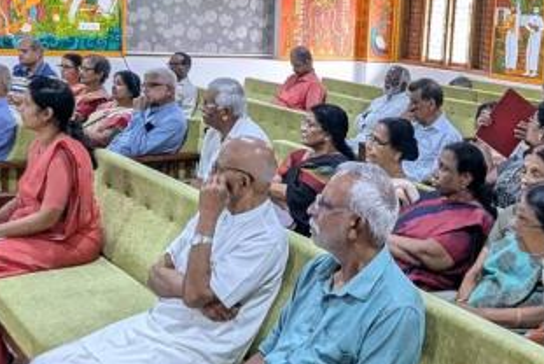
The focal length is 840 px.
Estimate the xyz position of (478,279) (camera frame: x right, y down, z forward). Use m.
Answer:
(0.70, 0.33, 2.81)

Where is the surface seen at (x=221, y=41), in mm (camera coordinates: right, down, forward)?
(-635, -1846, 11203)

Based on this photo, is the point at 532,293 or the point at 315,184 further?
the point at 315,184

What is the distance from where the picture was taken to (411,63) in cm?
1177

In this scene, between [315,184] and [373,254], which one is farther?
[315,184]

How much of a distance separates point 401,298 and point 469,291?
0.92 meters

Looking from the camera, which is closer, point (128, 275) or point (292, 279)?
point (292, 279)

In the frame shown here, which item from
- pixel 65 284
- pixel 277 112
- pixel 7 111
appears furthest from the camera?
pixel 277 112

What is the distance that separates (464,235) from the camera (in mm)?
2898

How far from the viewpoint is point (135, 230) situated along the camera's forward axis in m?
3.63

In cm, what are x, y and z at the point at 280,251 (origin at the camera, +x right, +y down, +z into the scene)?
(3, 20, 251)

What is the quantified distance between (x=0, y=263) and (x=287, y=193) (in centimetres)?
117

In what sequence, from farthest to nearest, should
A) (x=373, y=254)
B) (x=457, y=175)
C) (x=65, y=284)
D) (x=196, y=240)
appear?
1. (x=65, y=284)
2. (x=457, y=175)
3. (x=196, y=240)
4. (x=373, y=254)

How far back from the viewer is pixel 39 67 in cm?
756

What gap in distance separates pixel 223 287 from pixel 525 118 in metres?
3.63

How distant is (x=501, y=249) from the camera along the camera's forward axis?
8.88 feet

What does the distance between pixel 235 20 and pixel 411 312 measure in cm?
963

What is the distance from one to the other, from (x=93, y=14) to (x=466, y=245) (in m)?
8.12

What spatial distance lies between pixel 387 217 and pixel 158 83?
3.42m

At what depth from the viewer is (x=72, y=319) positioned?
307cm

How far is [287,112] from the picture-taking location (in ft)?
19.7

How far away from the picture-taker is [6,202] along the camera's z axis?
427cm

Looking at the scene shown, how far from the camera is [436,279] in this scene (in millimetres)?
2974
